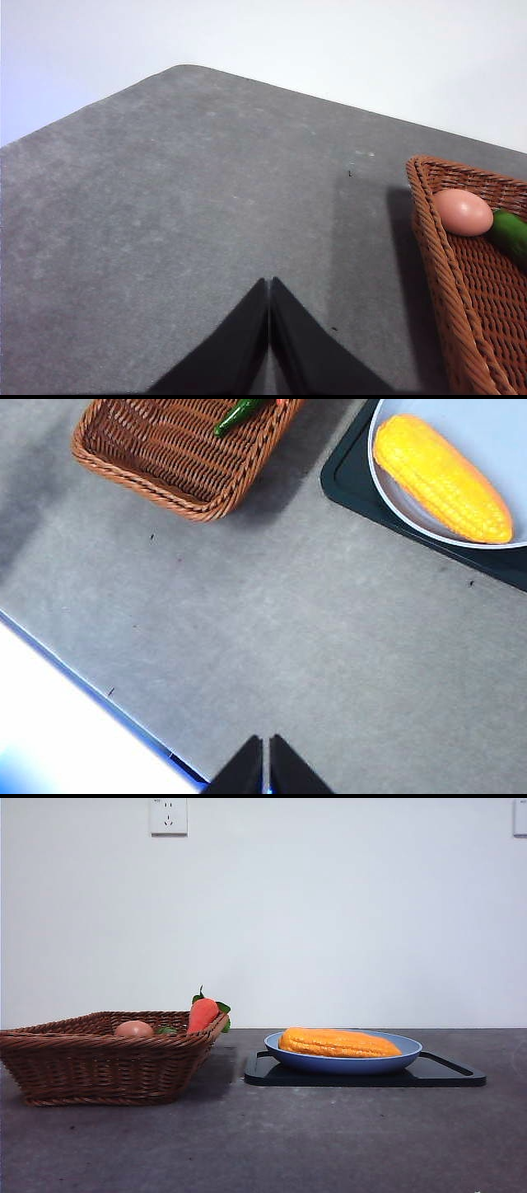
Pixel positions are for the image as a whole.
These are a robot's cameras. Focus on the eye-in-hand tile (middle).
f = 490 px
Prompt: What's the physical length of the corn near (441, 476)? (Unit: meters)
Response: 0.135 meters

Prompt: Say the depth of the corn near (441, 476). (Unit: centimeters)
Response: 37.2 centimeters

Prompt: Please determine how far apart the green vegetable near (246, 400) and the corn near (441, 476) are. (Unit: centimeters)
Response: 20.1 centimeters

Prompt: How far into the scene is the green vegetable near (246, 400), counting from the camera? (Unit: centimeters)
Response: 46.3 centimeters

